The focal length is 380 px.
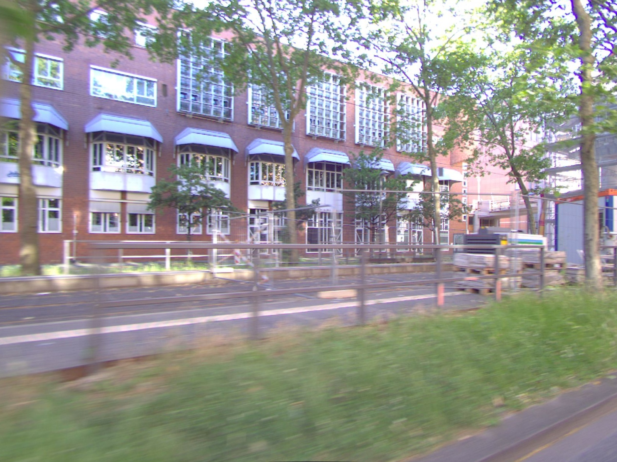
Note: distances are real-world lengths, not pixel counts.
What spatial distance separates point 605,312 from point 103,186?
27.2 meters

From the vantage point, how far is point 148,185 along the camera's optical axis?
26554 mm

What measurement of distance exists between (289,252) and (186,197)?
14.5m

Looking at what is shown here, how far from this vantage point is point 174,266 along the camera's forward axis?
43.7 ft

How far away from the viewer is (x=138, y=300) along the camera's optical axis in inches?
321

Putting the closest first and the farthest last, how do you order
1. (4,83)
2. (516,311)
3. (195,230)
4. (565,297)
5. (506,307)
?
1. (4,83)
2. (516,311)
3. (506,307)
4. (565,297)
5. (195,230)

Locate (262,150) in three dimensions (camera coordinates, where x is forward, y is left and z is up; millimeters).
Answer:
(31503, 3807, 6405)

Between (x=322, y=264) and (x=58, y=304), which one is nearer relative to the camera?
(x=58, y=304)

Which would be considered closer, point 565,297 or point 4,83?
point 4,83

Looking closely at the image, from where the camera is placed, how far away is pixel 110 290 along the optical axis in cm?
951

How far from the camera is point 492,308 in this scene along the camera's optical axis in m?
5.31

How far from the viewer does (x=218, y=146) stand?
29.3 metres

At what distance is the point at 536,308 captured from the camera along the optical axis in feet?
17.0

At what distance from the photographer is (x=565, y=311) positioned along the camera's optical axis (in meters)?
5.49

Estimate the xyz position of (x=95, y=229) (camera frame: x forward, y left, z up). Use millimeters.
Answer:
(25178, 13951, 117)

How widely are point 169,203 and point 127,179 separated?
3.54m

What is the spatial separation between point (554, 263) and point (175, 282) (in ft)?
33.4

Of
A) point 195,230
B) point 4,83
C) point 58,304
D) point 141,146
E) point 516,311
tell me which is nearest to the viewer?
point 4,83

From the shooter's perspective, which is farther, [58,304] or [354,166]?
[354,166]

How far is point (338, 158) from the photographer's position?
33303 mm

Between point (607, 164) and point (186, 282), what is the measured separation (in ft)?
118

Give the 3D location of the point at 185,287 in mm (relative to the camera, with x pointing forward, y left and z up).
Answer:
(10418, 3366, -1470)

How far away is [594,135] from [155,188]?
20.7 m
